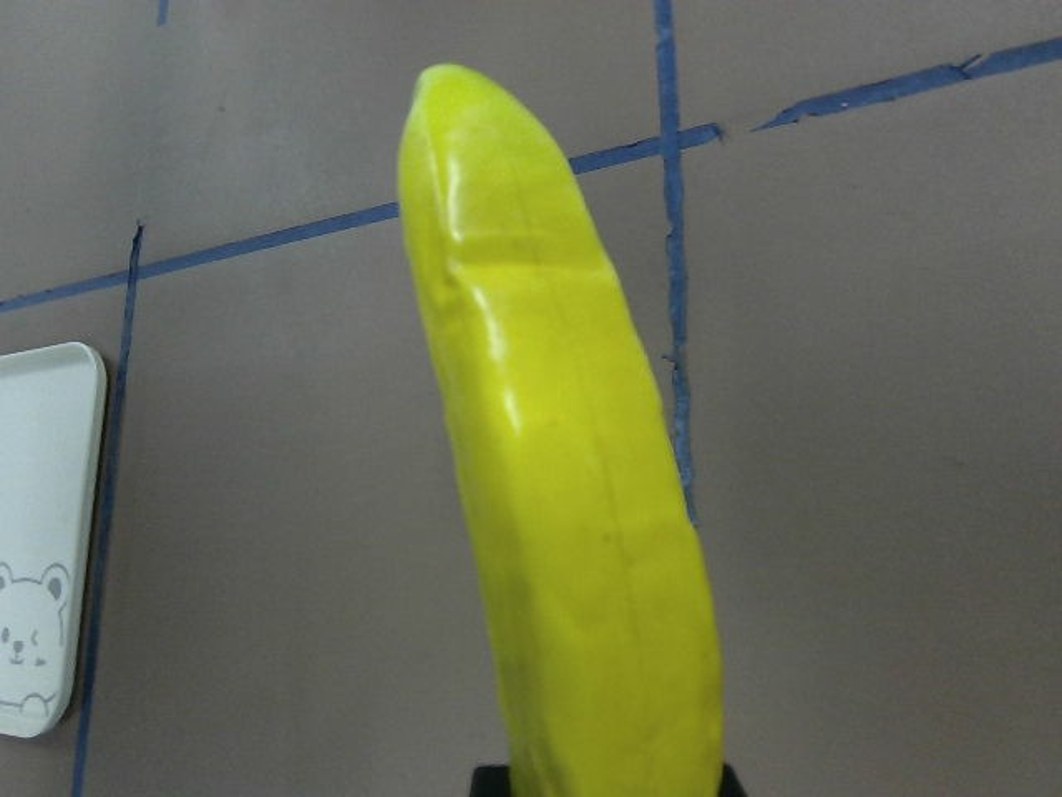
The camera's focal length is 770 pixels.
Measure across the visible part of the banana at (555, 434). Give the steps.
Physical size ≈ 3.8 cm
Endpoints: (453, 455), (663, 413)
Size in the image = √((663 − 453)² + (455 − 413)²) = 214 px
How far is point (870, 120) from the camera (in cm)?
34.2
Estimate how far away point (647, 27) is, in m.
0.401
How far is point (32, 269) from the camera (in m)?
0.618
